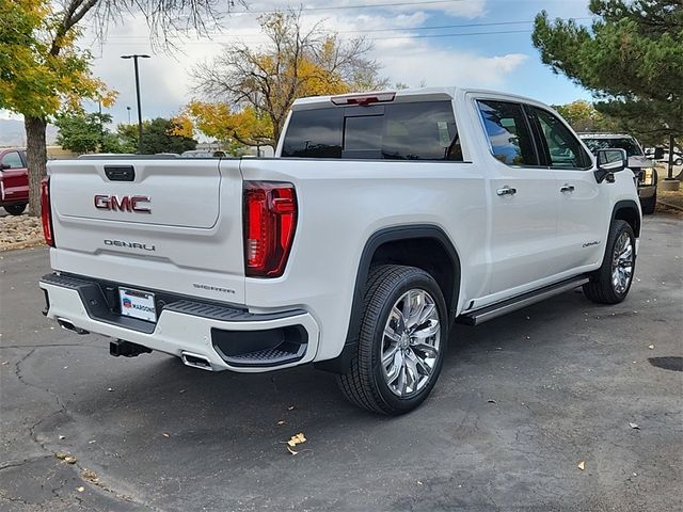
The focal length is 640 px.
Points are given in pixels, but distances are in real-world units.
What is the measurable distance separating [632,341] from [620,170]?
1.65 meters

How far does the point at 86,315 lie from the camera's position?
3.69m

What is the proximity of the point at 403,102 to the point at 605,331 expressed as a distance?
2754 millimetres

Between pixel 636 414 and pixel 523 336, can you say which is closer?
pixel 636 414

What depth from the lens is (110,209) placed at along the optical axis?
353 cm

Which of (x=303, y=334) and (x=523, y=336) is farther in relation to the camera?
(x=523, y=336)

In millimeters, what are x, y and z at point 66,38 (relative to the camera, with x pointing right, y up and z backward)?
(-5357, 4234, -12414)

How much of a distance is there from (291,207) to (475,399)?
1.97 metres

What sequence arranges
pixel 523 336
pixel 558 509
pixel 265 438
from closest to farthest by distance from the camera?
1. pixel 558 509
2. pixel 265 438
3. pixel 523 336

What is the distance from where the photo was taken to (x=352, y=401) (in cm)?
376

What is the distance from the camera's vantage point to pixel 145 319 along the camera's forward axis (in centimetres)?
350

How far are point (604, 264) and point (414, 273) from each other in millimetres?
3175

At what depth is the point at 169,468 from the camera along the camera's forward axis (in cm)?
332

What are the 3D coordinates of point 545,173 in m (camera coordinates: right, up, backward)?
(1.62, 0.66, -5.05)

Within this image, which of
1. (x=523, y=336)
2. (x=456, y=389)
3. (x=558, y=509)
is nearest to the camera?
(x=558, y=509)

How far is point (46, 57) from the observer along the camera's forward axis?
11.6 m

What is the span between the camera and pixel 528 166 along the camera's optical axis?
489 cm

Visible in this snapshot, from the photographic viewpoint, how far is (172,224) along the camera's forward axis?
3213 mm

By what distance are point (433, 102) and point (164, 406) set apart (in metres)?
2.79

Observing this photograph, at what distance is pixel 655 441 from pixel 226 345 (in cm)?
241

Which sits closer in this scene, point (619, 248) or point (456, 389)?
point (456, 389)

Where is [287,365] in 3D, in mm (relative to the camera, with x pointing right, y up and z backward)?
(-261, -530, -3086)

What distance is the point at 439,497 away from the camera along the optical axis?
299cm
